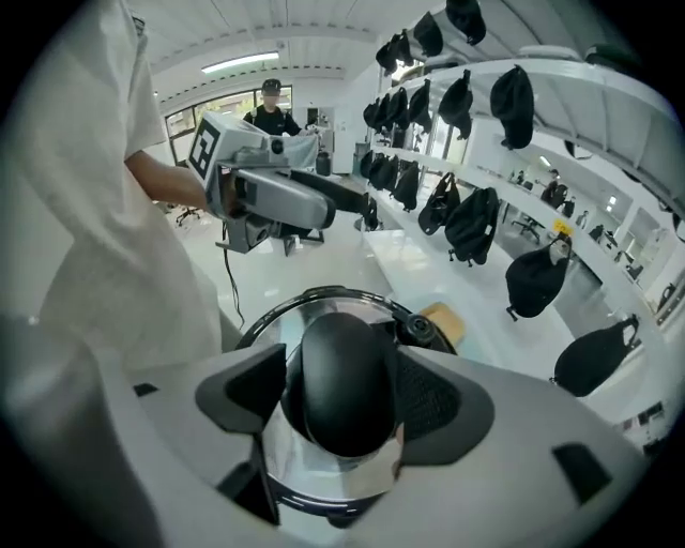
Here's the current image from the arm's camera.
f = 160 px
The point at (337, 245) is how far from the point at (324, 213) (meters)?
I'd say 1.764 meters.
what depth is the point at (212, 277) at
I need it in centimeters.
It's 141.4 centimeters away.
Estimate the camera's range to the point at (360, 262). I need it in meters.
1.653 meters.
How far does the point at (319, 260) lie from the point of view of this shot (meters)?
It's 1.647 meters away.
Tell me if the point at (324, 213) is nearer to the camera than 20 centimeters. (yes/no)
yes
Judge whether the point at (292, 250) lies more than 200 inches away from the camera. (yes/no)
no
